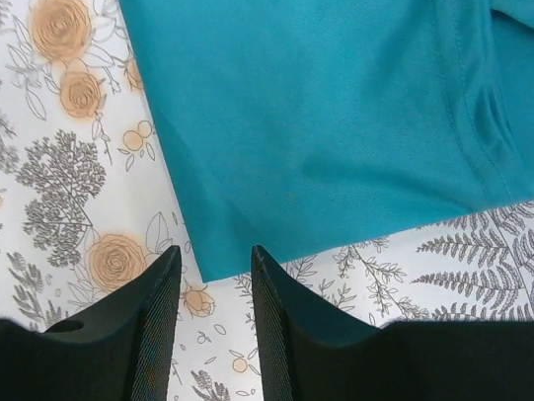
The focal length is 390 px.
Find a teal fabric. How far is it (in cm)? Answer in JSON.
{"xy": [327, 101], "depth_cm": 19.7}
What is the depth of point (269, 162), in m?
0.21
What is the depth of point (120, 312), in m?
0.08
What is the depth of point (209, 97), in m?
0.21
